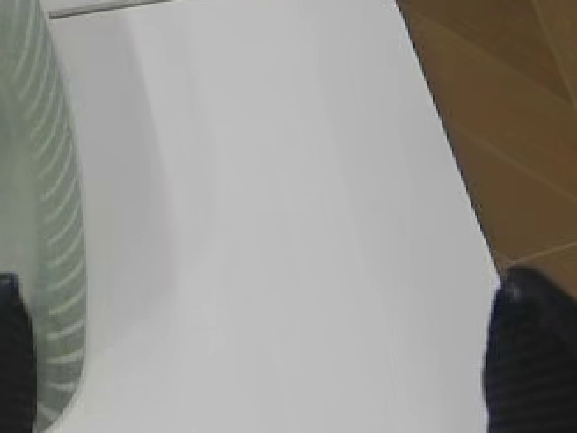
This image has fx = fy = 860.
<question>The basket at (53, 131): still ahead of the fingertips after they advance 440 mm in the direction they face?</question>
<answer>nope</answer>
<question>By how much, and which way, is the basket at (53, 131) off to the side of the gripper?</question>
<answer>Roughly 84 mm left.</answer>
